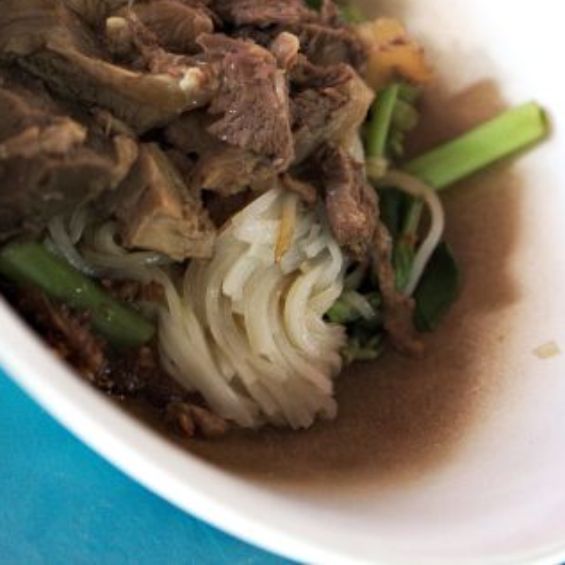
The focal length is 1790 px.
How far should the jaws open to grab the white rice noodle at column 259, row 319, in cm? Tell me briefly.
It's about 3.8 centimetres across.
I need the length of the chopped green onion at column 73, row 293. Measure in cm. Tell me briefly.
Roughly 2.6 centimetres.
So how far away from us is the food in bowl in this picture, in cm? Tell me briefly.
28.1 centimetres, roughly.
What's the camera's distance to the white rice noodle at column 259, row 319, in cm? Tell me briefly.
Looks like 28.9 centimetres.
